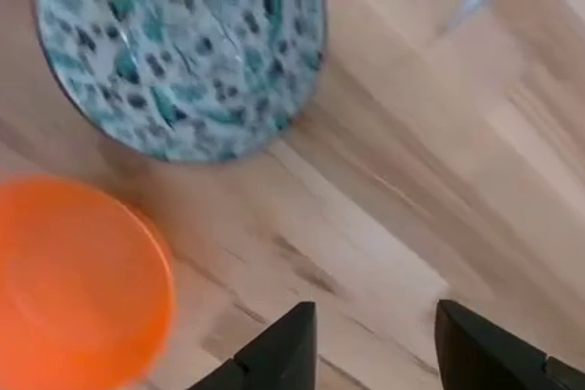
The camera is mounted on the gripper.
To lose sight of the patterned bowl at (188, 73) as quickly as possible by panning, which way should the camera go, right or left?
Right
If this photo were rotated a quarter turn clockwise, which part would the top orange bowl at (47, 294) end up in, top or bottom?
Top
